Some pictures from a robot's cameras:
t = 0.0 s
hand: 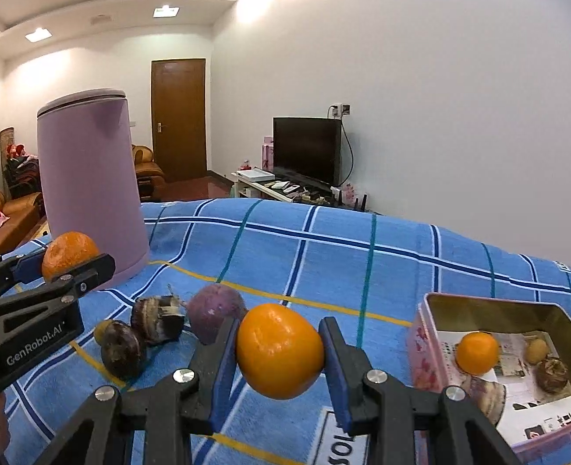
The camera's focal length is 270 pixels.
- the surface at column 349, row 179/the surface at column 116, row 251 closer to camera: surface at column 116, row 251
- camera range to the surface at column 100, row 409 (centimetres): 5
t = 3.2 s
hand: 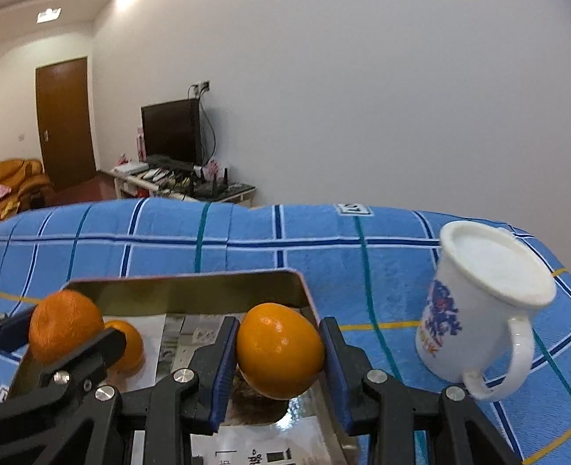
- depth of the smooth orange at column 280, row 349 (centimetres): 9
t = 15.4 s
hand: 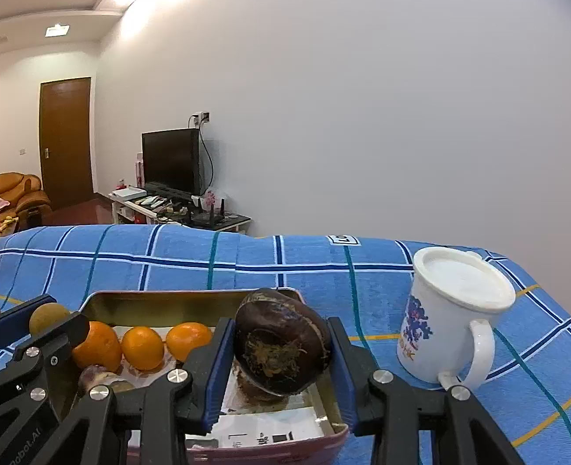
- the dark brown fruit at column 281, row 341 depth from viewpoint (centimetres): 9
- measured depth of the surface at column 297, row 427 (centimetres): 15
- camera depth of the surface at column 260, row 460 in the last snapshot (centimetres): 10
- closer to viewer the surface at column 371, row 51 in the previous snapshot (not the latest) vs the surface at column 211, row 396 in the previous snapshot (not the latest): surface at column 211, row 396 in the previous snapshot (not the latest)
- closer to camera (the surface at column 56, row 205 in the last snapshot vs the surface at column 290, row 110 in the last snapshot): surface at column 290, row 110 in the last snapshot
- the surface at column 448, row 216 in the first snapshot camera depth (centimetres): 119
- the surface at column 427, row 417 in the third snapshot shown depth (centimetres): 6
